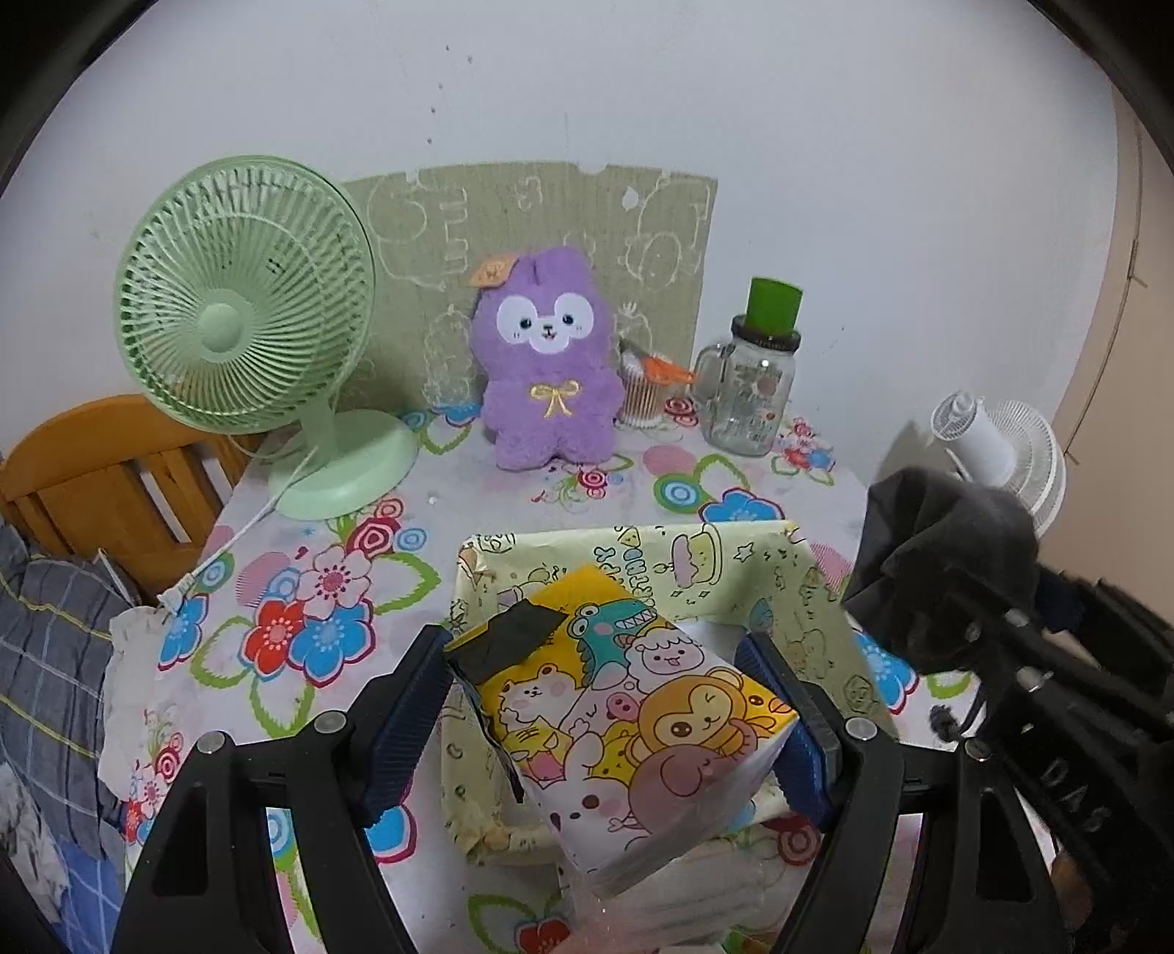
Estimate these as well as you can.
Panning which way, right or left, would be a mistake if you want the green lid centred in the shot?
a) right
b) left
b)
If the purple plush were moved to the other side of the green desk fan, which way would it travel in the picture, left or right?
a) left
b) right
a)
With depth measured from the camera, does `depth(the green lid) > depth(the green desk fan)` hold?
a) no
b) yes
b)
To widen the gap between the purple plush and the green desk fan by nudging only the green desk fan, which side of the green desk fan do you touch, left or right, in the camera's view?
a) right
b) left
a)
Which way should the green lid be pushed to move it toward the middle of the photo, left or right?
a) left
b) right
a)
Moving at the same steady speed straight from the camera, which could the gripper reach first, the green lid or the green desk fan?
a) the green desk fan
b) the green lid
a)
